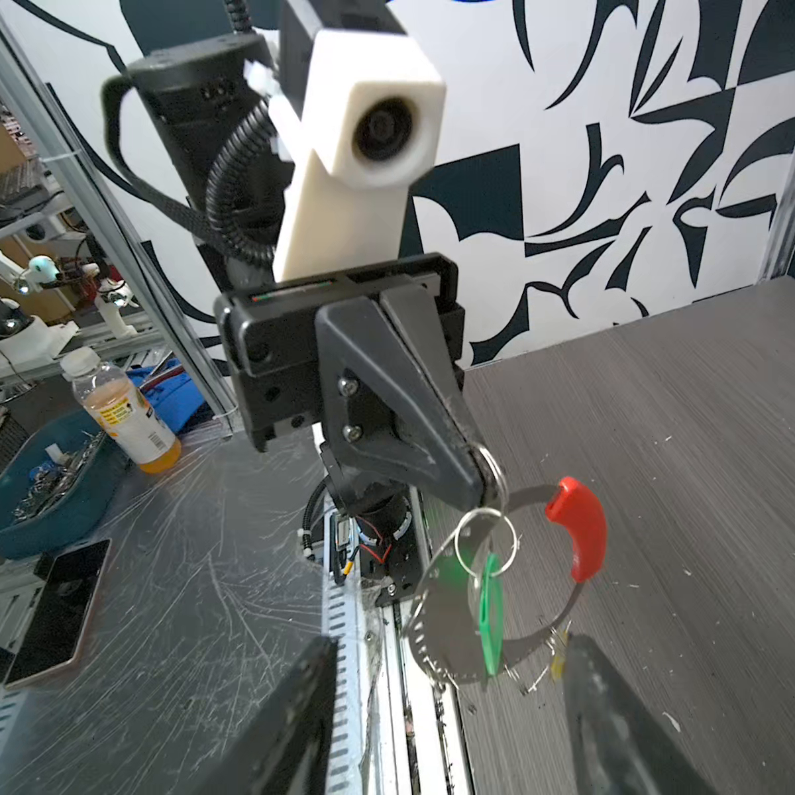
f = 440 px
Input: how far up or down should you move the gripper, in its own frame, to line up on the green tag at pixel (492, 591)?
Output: Down: 2.5 centimeters.
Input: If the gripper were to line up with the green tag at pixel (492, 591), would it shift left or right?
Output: Right.
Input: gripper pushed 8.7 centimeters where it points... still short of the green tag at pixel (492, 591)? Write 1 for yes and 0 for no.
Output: 0
